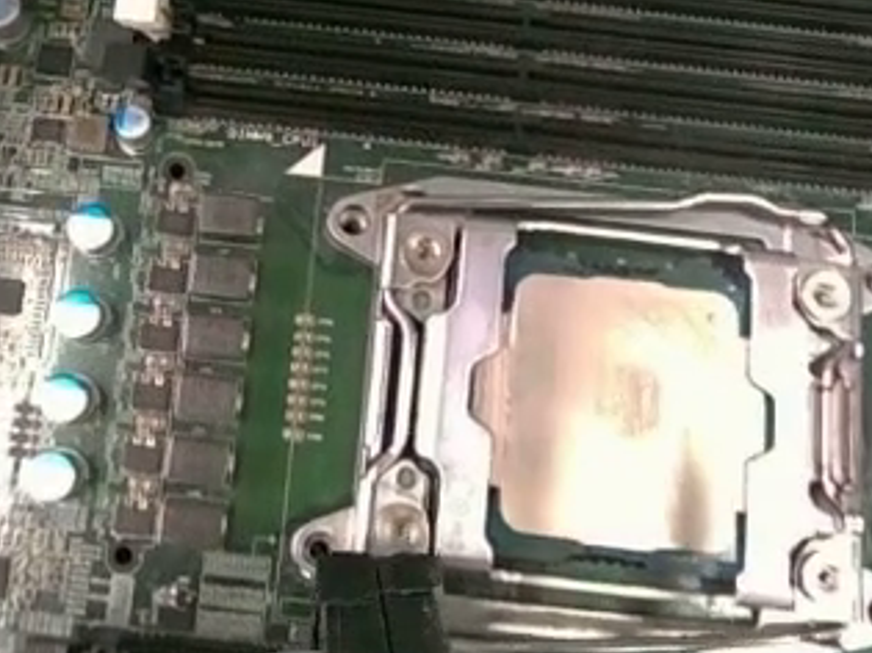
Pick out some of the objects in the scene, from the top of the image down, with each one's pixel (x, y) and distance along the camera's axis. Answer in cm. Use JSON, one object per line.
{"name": "silver cylindrical capacitor", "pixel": [131, 117], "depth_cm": 19.0}
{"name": "silver cylindrical capacitor", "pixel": [89, 228], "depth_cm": 18.5}
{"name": "silver cylindrical capacitor", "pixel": [76, 314], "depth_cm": 18.1}
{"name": "silver cylindrical capacitor", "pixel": [67, 397], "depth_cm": 17.8}
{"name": "silver cylindrical capacitor", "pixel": [48, 477], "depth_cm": 17.5}

